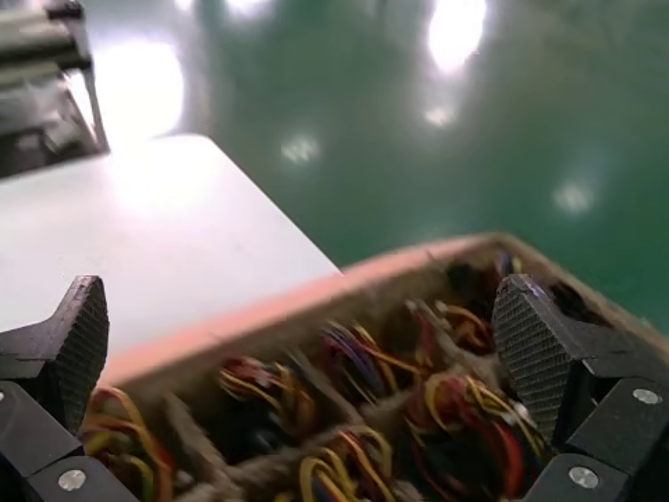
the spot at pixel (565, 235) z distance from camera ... 223.2 cm
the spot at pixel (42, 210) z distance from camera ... 90.2 cm
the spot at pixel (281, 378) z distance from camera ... 35.7 cm
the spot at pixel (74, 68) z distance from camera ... 123.2 cm
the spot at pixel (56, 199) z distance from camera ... 92.6 cm
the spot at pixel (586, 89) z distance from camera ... 310.3 cm
